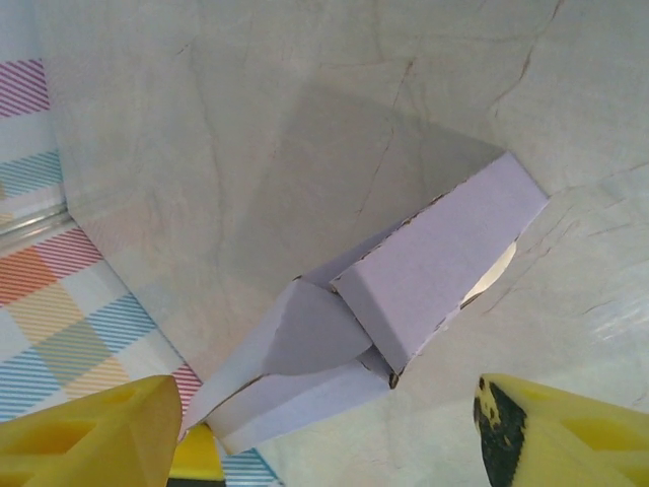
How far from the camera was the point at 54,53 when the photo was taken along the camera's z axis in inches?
18.32

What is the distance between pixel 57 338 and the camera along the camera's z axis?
676 mm

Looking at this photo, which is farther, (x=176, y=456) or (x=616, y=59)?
(x=176, y=456)

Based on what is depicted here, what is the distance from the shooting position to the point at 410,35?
0.19m

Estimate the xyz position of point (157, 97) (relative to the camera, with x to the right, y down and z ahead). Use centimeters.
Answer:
(-14.8, -13.4, 36.2)

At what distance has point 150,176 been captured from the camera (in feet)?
1.46

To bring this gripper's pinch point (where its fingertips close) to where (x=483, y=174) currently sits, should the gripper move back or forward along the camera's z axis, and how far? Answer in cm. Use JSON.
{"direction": "forward", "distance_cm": 7.3}

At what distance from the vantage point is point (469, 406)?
0.28 meters

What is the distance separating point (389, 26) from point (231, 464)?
0.70m

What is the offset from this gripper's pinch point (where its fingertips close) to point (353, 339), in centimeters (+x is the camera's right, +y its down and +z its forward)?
(0.7, -1.1, 0.8)

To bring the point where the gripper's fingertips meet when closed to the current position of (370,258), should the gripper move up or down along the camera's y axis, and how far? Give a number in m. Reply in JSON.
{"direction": "up", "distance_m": 0.031}

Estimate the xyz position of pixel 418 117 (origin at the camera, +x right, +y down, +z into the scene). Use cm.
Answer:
(5.1, -6.6, 20.7)

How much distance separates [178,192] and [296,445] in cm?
35.8

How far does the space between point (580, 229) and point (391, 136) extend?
0.342 feet

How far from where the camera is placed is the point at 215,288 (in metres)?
0.47

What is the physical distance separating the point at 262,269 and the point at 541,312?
0.24 meters

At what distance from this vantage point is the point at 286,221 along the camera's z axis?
1.052ft

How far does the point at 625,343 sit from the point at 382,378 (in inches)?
6.20

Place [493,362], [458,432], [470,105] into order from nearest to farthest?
1. [470,105]
2. [493,362]
3. [458,432]

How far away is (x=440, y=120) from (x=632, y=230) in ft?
0.32

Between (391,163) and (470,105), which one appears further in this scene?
(391,163)

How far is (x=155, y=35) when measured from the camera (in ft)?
1.05

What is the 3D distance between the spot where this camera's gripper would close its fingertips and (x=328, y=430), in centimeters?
38.8

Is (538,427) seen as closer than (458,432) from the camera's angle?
Yes

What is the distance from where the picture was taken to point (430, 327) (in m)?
0.11

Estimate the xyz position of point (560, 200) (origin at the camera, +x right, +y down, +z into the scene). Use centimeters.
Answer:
(11.0, -2.0, 18.0)

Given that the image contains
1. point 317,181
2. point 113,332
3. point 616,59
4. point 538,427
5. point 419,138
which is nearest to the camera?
point 538,427
